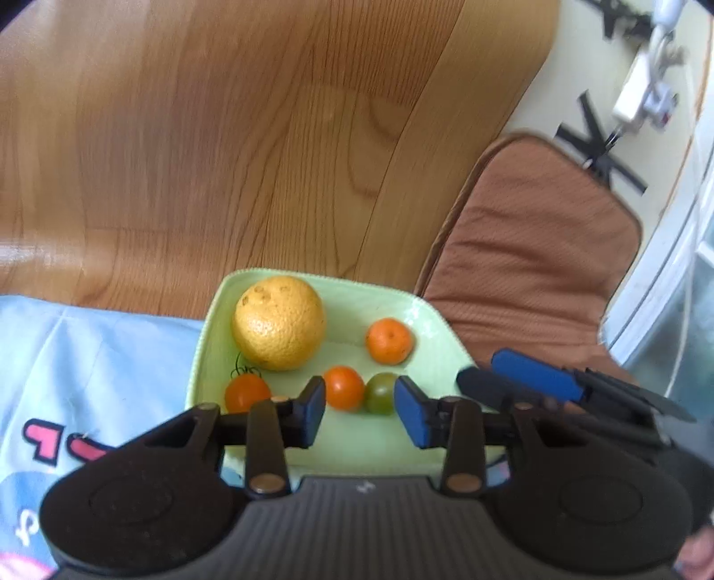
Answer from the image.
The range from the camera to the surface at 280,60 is 17.6 cm.
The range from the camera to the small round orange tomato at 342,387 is 20.8 cm.
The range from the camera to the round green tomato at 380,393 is 21.1 cm.
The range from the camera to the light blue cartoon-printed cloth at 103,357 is 17.8 cm.
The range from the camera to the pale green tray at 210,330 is 17.5 cm.
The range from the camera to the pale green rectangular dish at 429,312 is 27.5 cm.
